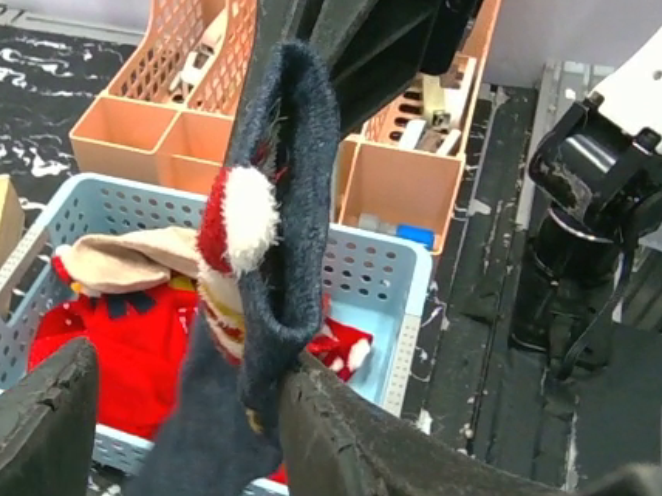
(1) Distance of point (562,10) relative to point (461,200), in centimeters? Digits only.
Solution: 24.9
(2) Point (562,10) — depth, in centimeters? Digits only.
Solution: 76.1
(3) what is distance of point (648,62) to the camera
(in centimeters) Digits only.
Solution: 47.9
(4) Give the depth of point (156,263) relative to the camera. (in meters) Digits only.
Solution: 0.509
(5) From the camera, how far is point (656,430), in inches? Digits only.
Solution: 20.2
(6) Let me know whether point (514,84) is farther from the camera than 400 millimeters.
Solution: yes
